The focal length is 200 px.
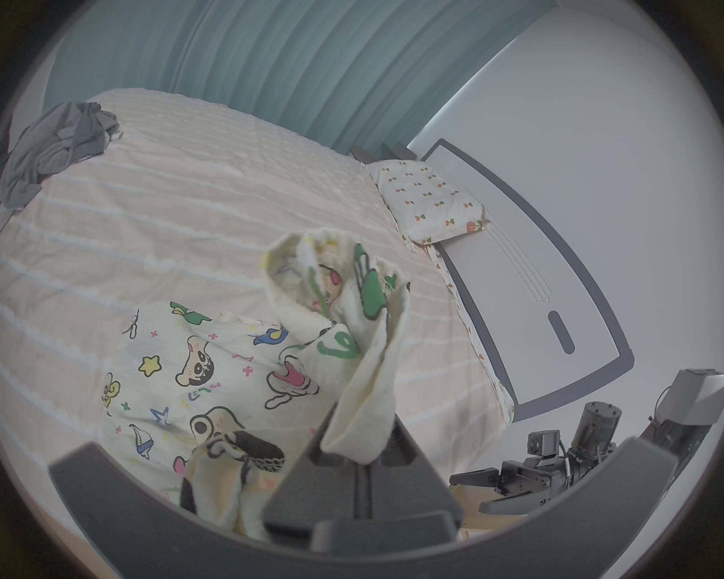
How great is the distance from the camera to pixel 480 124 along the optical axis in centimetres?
80.7

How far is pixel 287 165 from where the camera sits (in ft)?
1.829

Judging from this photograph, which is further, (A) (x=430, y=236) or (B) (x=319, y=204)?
(A) (x=430, y=236)

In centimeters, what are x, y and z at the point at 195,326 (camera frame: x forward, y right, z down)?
(17.7, -18.6, 4.2)

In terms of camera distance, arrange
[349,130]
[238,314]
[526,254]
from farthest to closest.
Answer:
[349,130]
[526,254]
[238,314]

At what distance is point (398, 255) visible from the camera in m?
0.632

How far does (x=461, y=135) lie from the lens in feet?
3.015

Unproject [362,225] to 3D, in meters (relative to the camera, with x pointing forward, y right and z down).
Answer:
(0.596, 0.005, -0.200)

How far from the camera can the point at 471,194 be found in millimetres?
820

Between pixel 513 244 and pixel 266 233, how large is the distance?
0.844m

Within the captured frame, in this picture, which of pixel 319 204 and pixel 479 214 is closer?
pixel 319 204

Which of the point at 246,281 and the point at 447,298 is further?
the point at 447,298

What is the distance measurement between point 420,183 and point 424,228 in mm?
326

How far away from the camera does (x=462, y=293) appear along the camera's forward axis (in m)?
0.785

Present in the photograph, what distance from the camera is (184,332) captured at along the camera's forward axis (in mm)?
161

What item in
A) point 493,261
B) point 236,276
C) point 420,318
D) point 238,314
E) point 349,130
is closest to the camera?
point 238,314

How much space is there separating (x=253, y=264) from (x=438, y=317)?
507mm

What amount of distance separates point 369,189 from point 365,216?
0.945 feet

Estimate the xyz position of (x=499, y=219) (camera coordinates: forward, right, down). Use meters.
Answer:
(0.698, 0.593, -0.297)

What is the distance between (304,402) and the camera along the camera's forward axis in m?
0.184

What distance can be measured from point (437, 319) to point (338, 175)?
0.689 m

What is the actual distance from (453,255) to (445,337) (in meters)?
0.488

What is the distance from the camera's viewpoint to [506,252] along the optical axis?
0.662 metres
